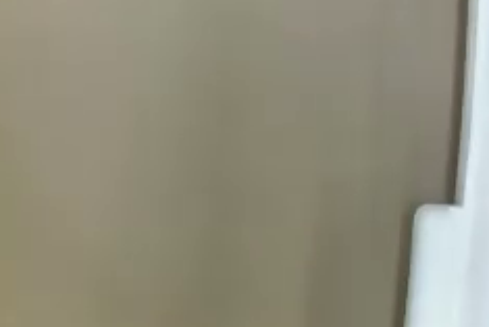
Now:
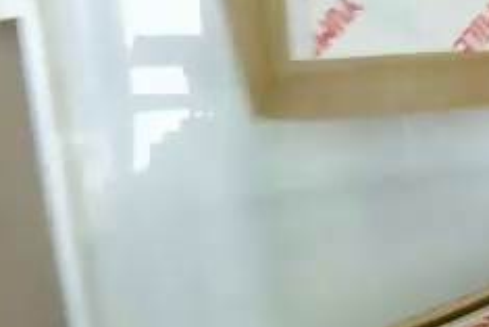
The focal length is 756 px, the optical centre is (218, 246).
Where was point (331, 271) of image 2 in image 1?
out of view
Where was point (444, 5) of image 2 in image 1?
out of view
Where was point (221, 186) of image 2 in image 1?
out of view
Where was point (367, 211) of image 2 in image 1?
out of view
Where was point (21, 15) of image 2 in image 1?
out of view
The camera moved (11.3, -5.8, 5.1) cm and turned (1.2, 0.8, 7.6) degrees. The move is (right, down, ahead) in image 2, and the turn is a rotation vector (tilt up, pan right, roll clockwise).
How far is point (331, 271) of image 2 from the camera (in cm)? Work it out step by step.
Match in image 1: out of view, so can't triangulate
Depth by eye ≈ 20.6 cm
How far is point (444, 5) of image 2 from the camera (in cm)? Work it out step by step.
Match in image 1: out of view, so can't triangulate
Depth by eye ≈ 18.7 cm
